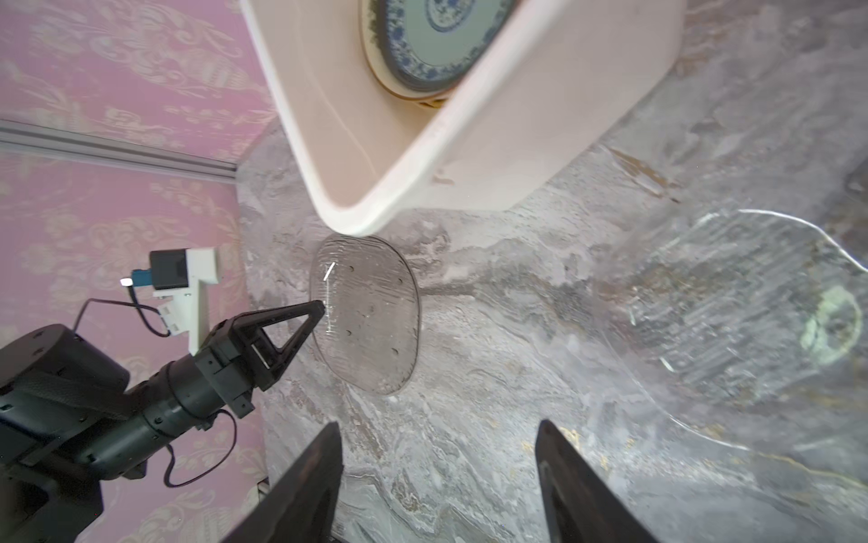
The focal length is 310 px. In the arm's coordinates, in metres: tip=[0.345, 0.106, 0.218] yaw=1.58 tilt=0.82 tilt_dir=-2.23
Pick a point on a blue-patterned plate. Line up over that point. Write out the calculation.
Blue-patterned plate: at (435, 36)
Going straight down, the gripper lands at: (592, 329)
Offset right in the picture ≈ -0.115 m
Offset up in the picture ≈ 0.245 m
Picture right, in the arm's axes = (cos(yaw), sin(yaw)) = (cos(1.58), sin(1.58)) = (-0.009, 1.000)
Picture up, in the arm's axes = (-sin(yaw), cos(yaw)) = (-1.000, -0.009)
Move = offset right * picture right + offset up * picture up = -0.115 * (-0.009, 1.000) + 0.245 * (-1.000, -0.009) = (-0.244, -0.117) m
Goal = tip + move = (0.345, 0.106) + (-0.244, -0.117) = (0.101, -0.011) m
Length of the move = sqrt((-0.244)^2 + (-0.117)^2) = 0.271 m
Lined up before moving (within 0.02 m)? 0.271 >= 0.02, so no
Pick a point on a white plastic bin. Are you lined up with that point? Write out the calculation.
White plastic bin: at (577, 57)
Going straight down, the gripper lands at: (592, 329)
Offset right in the picture ≈ 0.023 m (as if seen from straight overhead; perspective puts the point's pixel left of the landing spot)
Offset up in the picture ≈ 0.137 m
Picture right, in the arm's axes = (cos(yaw), sin(yaw)) = (cos(1.58), sin(1.58)) = (-0.009, 1.000)
Picture up, in the arm's axes = (-sin(yaw), cos(yaw)) = (-1.000, -0.009)
Move = offset right * picture right + offset up * picture up = 0.023 * (-0.009, 1.000) + 0.137 * (-1.000, -0.009) = (-0.137, 0.022) m
Goal = tip + move = (0.345, 0.106) + (-0.137, 0.022) = (0.208, 0.128) m
Length of the move = sqrt((-0.137)^2 + 0.022^2) = 0.139 m
Lined up (within 0.02 m)? 0.139 >= 0.02, so no
